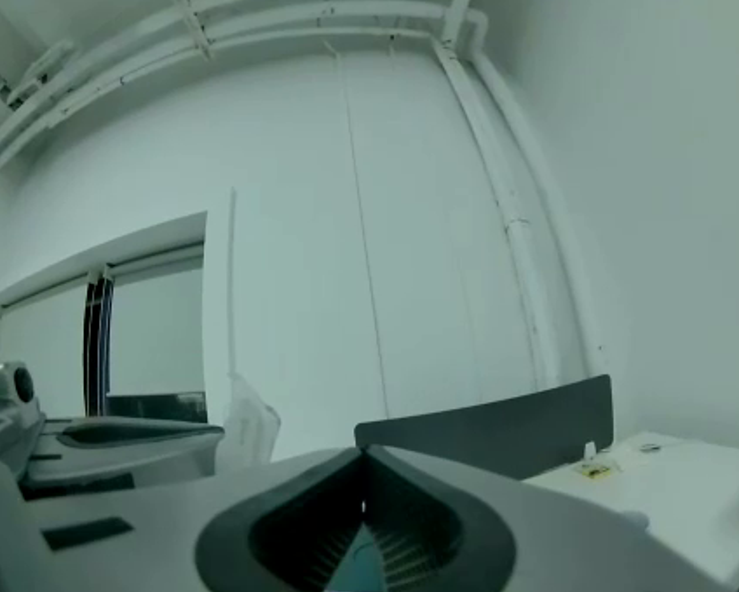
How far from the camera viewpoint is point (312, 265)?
857 millimetres

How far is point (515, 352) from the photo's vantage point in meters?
0.792

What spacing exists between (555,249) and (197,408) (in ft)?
5.020

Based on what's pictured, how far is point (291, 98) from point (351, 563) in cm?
162.3

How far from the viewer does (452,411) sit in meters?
0.628

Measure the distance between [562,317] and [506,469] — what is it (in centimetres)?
56.9

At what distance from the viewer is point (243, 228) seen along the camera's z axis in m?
0.893

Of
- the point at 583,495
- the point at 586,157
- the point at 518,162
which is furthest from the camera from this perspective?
the point at 518,162

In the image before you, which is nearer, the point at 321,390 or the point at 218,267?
the point at 321,390

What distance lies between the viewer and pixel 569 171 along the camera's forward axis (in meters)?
0.891

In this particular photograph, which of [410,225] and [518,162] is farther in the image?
[518,162]

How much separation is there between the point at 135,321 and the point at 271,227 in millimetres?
810

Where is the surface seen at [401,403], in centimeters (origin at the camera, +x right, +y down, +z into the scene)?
(9.7, 32.2, 74.6)

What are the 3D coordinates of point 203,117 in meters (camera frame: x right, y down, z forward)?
(-0.819, -0.906, 1.067)

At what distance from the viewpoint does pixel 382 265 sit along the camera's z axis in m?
0.860

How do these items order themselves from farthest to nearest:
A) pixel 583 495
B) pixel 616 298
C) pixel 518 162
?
pixel 518 162
pixel 616 298
pixel 583 495

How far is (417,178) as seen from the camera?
3.137ft

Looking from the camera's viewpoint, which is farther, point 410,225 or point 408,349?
point 410,225

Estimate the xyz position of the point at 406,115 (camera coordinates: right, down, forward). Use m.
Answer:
(0.162, -0.799, 1.051)

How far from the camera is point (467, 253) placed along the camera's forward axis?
2.883 feet

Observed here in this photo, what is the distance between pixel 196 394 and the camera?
88.9 centimetres

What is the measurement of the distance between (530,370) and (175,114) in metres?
2.030

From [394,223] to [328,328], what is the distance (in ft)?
1.387
